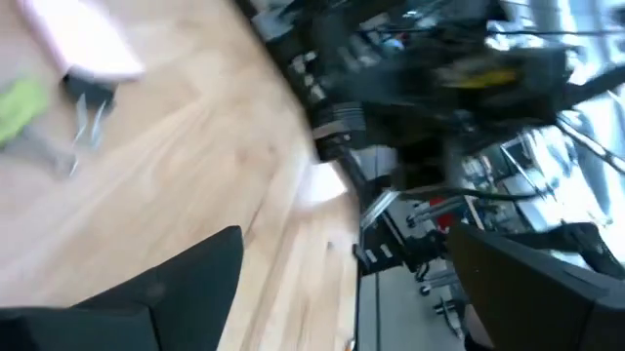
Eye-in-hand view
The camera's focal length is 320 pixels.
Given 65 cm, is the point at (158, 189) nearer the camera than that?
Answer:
yes
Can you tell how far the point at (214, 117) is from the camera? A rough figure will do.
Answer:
roughly 38 cm
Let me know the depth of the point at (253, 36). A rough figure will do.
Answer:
roughly 59 cm
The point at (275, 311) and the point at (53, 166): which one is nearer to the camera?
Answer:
the point at (53, 166)
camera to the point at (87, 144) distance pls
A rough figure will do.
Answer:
roughly 23 cm
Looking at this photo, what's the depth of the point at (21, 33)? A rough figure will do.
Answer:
roughly 22 cm
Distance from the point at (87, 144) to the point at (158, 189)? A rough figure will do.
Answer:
roughly 6 cm
